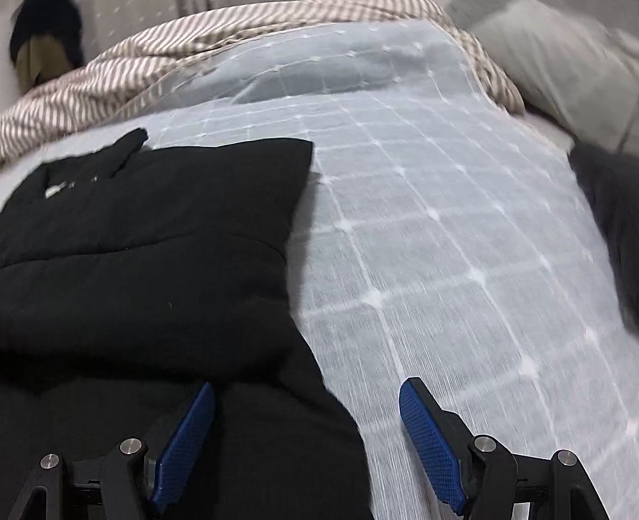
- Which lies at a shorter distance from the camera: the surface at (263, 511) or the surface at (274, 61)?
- The surface at (263, 511)
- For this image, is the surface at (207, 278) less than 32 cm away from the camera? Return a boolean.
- True
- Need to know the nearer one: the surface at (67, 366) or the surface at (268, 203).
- The surface at (67, 366)
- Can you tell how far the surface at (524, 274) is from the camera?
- Approximately 18 cm
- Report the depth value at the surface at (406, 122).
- Approximately 39 cm
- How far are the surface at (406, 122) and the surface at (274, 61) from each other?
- Approximately 28 cm
